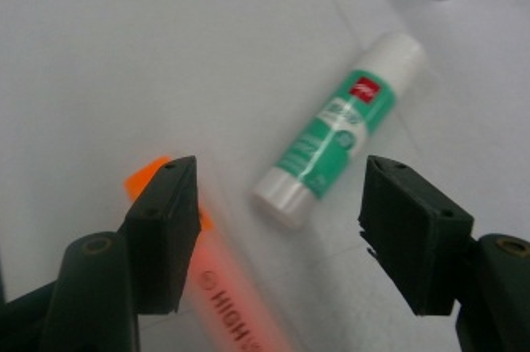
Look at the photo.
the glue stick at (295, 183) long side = 98 millimetres
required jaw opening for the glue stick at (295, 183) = 22 millimetres
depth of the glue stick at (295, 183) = 135 millimetres
